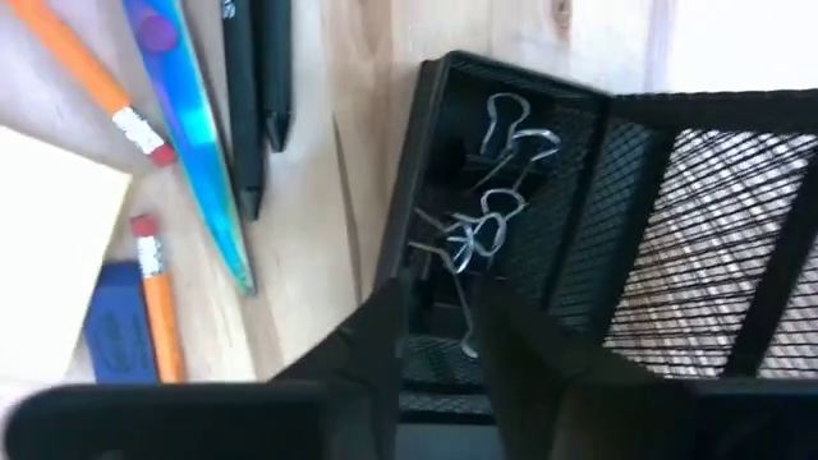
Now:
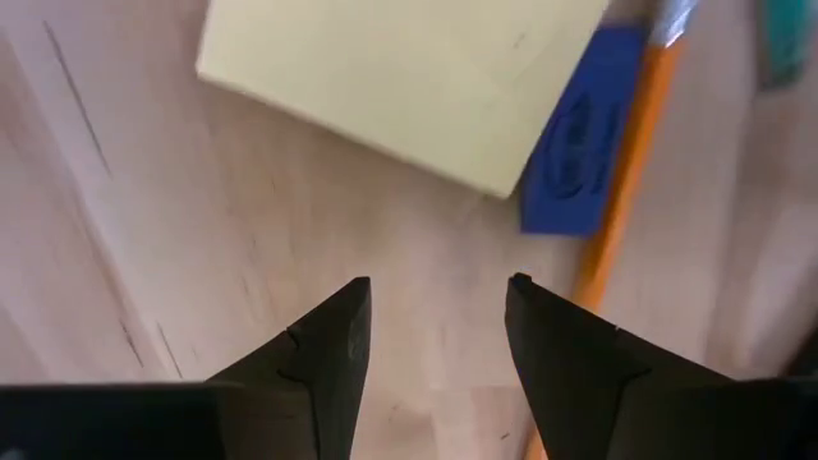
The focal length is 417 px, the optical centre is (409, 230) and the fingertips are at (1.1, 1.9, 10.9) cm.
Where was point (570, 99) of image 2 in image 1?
[102, 315]
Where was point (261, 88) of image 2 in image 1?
out of view
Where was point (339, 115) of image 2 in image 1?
out of view
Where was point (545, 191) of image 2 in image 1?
[107, 369]
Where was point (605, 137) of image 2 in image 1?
[136, 332]
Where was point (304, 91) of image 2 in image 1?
out of view
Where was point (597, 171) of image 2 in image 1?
[139, 354]
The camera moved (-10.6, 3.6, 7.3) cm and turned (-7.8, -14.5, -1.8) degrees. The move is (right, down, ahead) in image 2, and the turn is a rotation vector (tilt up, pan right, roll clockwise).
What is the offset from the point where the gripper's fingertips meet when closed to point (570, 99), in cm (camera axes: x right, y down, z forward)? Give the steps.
Same point in image 1: (102, 315)
Lens distortion: small
Without the rotation = (102, 315) rotated by (7.8, 14.5, 1.8) degrees = (244, 243)
Parallax in x = 244 - 570 = -326 px
Pixels from centre = 244 - 409 = -165 px
Depth = (focal length · move right - pixels from centre · move ahead) / parallax = (417 · (-10.6) - (-165) · 7.3) / (-326) = (-4420.2 - (-1204.5)) / (-326) = -3215.7 / (-326) = 9.9 cm
Right of the camera = (x - centre x) · depth / focal length = (570 - 409) · 9.9 / 417 = 3.8 cm
Down from the camera = (y - centre y) · depth / focal length = (99 - 230) · 9.9 / 417 = -3.1 cm
From the fingertips = (right, down, depth) - fingertips = (3.8, -3.1, 9.9) - (1.1, 1.9, 10.9) = (2.7, -5.0, -1.0) cm
Is that point where the fingertips would close? no
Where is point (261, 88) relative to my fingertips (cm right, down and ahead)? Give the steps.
Same point in image 1: out of view, so can't triangulate
Estimated depth ≈ 9.3 cm
Right of the camera = (x - centre x) · depth / focal length = (261 - 409) · 9.3 / 417 = -3.3 cm
Down from the camera = (y - centre y) · depth / focal length = (88 - 230) · 9.3 / 417 = -3.2 cm
From the fingertips = (right, down, depth) - fingertips = (-3.3, -3.2, 9.3) - (1.1, 1.9, 10.9) = (-4.4, -5.1, -1.6) cm
Is that point where the fingertips would close? no
